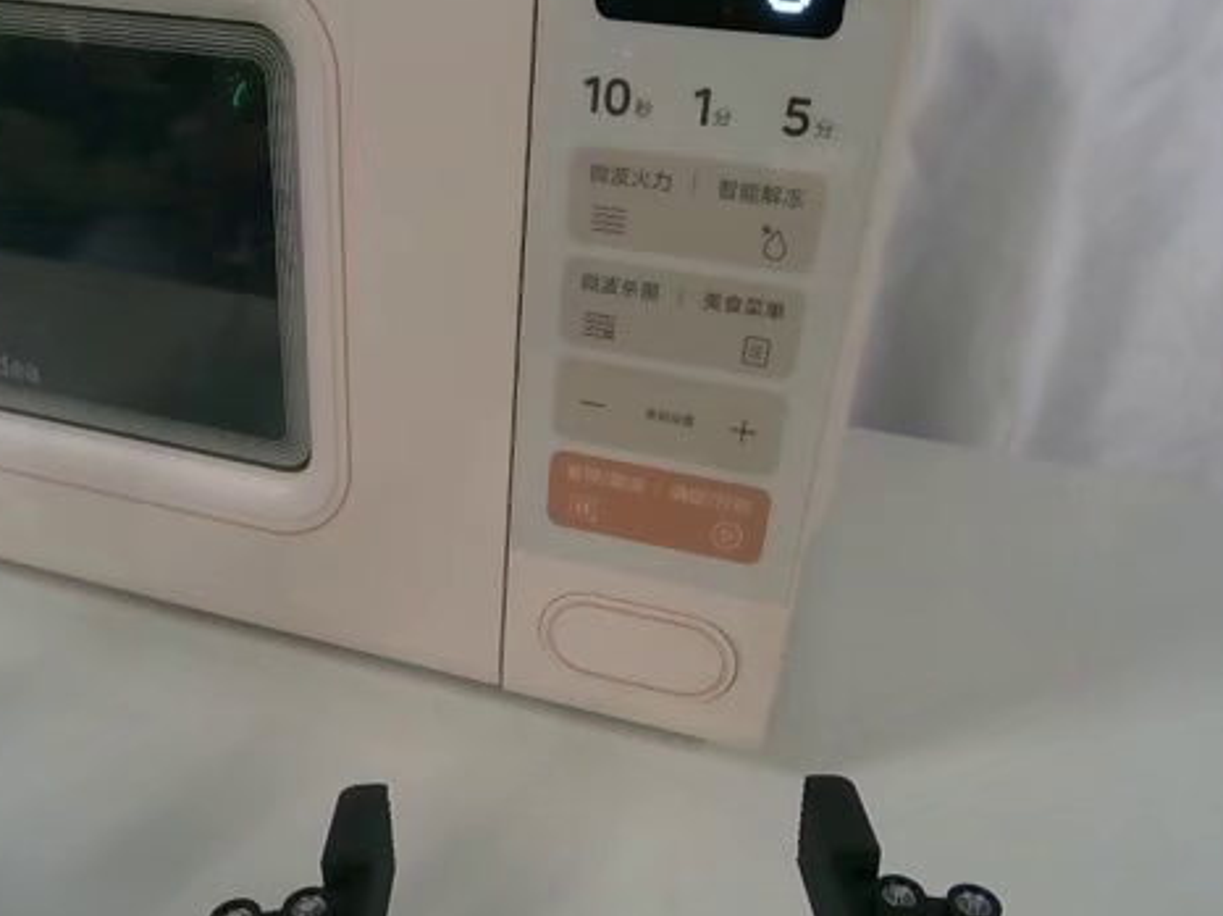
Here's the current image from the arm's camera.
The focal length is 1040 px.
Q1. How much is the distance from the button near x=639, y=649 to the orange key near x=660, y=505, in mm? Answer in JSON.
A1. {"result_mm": 49}

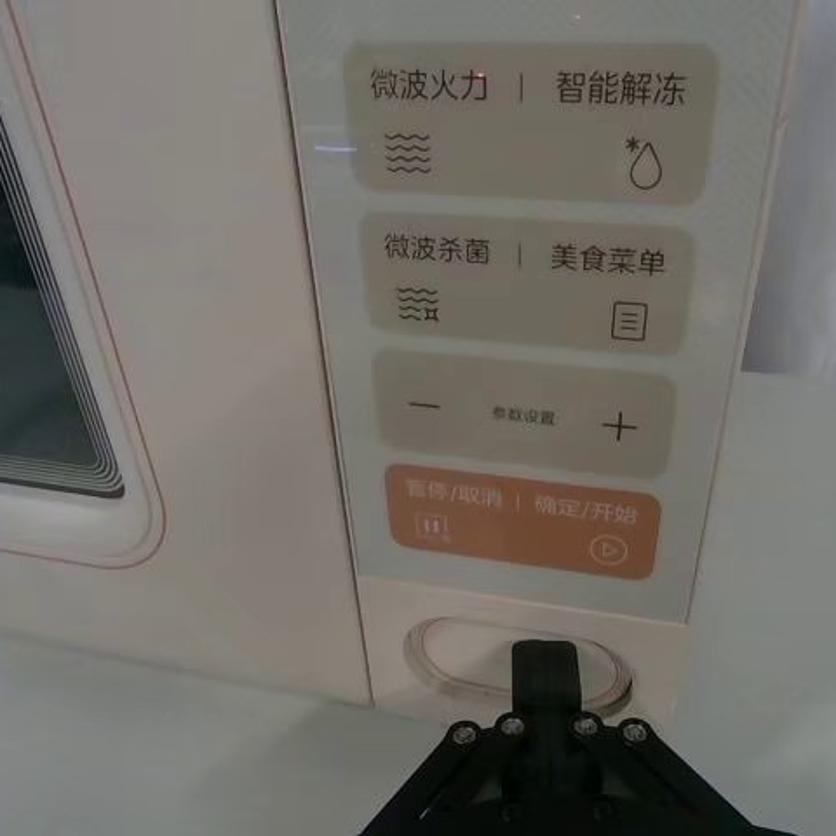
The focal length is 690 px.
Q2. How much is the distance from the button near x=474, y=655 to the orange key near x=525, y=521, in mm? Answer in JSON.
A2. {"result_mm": 47}

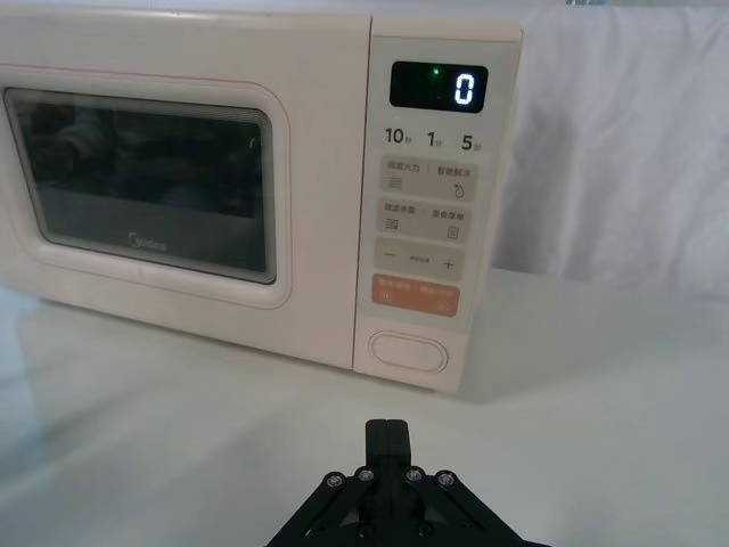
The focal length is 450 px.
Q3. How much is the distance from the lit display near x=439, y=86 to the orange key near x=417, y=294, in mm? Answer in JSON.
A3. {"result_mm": 130}

